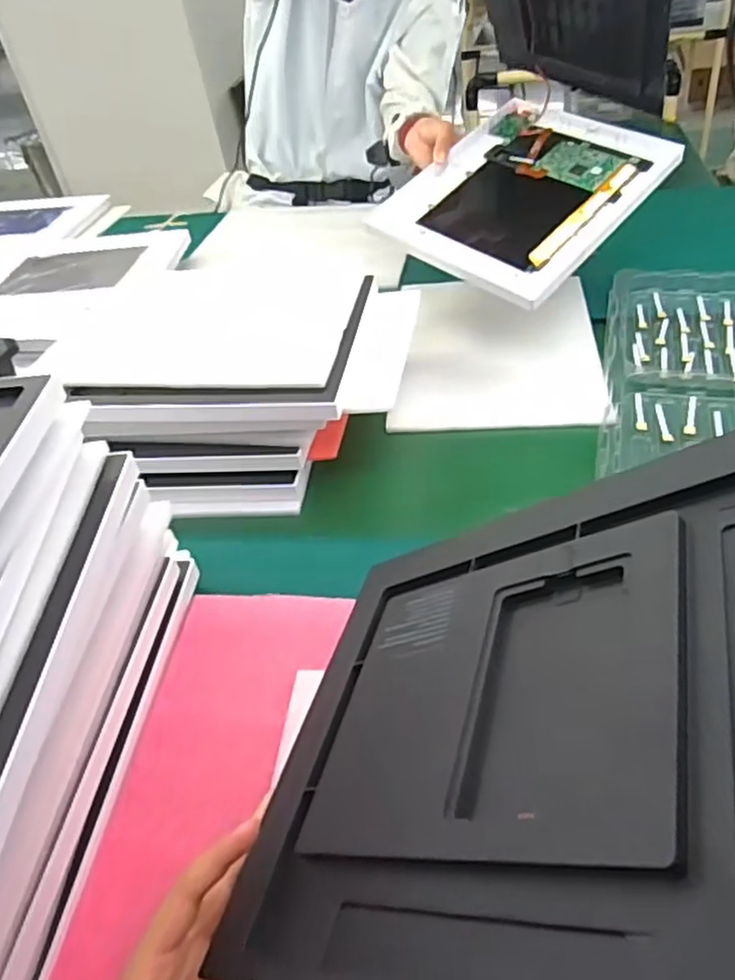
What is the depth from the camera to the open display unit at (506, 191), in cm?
83.8
